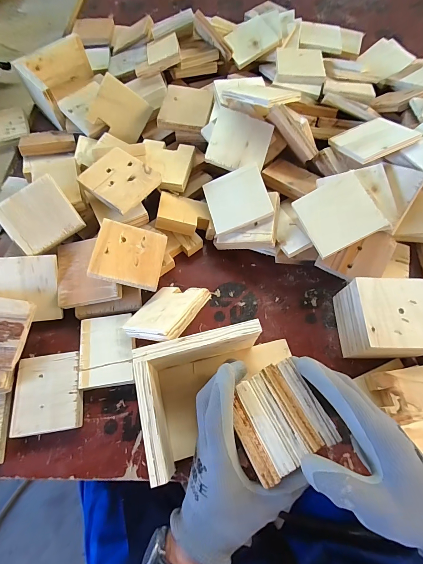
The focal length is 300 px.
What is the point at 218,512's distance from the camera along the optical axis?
0.26 m

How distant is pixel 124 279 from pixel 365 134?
16.48 inches

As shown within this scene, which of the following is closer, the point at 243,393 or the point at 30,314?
the point at 243,393

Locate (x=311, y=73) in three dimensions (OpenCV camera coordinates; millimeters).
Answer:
(184, -385, 547)

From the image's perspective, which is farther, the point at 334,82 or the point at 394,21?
the point at 394,21

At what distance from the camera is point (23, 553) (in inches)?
31.11

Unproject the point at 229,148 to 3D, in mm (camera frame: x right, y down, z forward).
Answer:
(27, -208, 459)

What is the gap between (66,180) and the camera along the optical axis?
1.434 ft

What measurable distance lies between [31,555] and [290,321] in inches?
38.09

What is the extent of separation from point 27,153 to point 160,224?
0.931 ft

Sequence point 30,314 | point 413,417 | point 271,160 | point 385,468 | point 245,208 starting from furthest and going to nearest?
point 271,160 > point 245,208 > point 30,314 > point 413,417 > point 385,468

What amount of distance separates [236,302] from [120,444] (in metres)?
0.24

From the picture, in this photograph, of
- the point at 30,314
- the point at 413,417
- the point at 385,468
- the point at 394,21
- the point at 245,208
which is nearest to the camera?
the point at 385,468

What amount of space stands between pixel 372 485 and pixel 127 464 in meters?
0.26

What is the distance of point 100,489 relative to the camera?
452mm

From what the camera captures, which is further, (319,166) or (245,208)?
(319,166)

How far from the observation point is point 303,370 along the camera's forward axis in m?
0.29

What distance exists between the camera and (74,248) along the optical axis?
42.2 cm

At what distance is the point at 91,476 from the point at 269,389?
23.7cm

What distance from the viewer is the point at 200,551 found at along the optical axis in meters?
0.26

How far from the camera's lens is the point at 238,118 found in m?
0.46

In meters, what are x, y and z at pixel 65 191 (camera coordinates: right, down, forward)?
(-0.212, -0.131, 0.429)

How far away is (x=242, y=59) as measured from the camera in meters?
0.59
